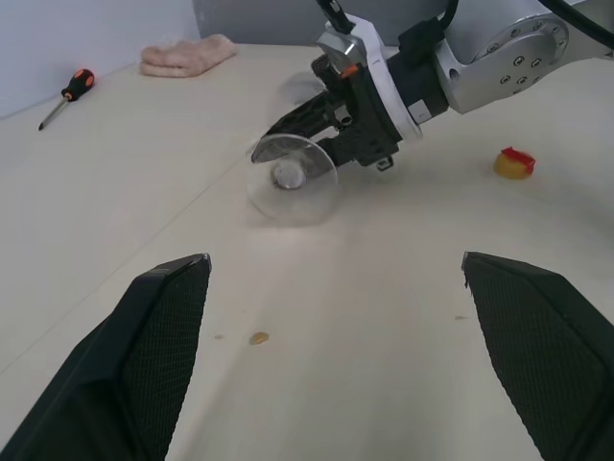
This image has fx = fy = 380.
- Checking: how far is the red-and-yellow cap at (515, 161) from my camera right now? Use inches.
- 12.2 in
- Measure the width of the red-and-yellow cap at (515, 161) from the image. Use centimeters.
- 3.1 cm
